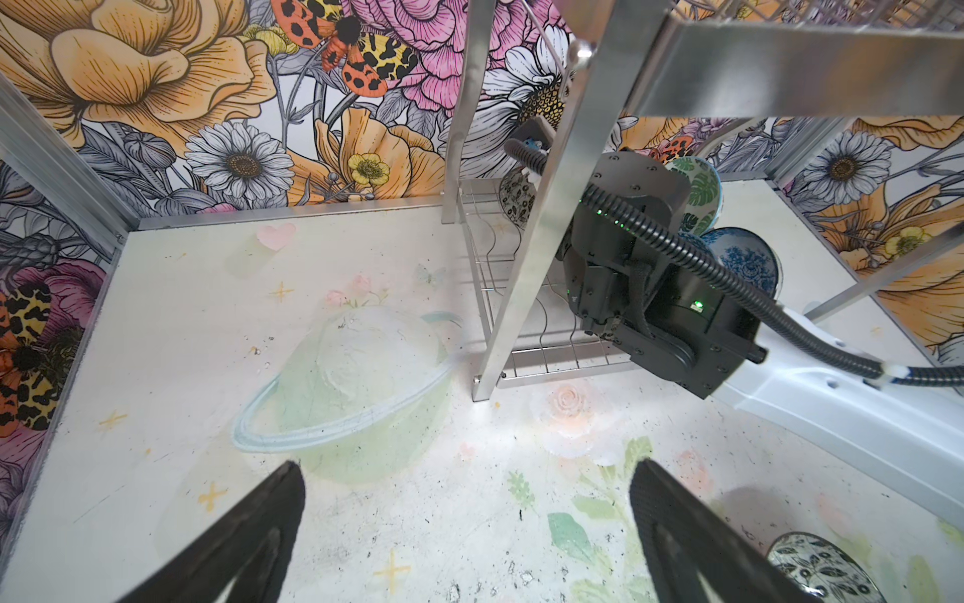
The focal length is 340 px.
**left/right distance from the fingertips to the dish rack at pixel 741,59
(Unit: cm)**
9.6 cm to the right

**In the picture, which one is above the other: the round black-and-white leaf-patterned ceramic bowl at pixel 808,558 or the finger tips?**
the finger tips

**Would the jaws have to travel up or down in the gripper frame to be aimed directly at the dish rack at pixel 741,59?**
up

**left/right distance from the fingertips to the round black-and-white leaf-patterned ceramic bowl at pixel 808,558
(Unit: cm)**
32.8 cm to the right

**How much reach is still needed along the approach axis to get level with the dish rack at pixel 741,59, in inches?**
3.0 in

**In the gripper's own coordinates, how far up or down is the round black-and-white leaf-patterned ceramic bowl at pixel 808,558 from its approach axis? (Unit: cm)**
27.2 cm down

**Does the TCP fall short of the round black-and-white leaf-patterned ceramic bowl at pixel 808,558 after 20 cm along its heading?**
no

